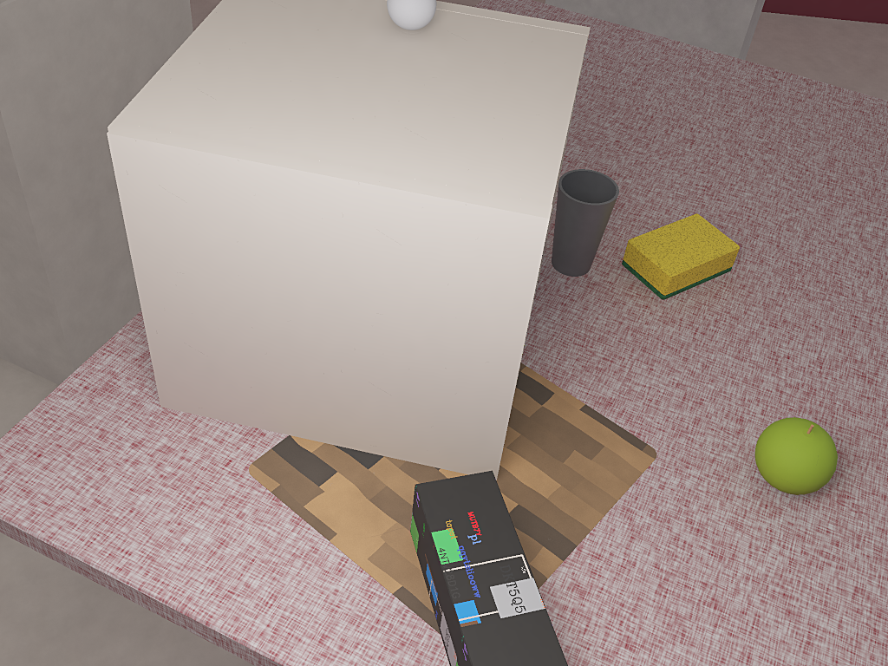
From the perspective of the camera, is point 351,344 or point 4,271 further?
point 4,271

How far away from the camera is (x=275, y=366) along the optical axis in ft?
2.61

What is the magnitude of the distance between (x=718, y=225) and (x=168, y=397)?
686mm

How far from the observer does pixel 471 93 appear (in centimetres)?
74.5

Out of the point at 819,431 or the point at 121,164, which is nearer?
the point at 121,164

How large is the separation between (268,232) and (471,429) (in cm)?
24.4

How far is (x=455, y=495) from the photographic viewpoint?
2.426ft

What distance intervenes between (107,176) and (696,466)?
1.41 m

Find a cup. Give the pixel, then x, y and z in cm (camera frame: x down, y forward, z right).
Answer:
(581, 219), at (-12.0, 98.9, 14.6)

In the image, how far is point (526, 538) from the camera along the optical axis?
0.80 meters

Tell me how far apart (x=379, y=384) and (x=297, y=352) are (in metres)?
0.07

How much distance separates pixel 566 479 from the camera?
84.6cm

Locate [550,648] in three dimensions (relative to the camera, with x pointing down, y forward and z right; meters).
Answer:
(0.221, 0.653, 0.075)

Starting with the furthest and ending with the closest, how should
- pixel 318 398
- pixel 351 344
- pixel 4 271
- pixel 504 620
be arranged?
pixel 4 271, pixel 318 398, pixel 351 344, pixel 504 620

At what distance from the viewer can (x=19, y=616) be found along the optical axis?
166.2 cm

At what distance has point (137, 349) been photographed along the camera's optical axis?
36.16 inches

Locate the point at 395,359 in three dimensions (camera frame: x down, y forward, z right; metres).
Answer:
(0.022, 0.759, -0.040)

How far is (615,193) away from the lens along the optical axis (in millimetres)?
996
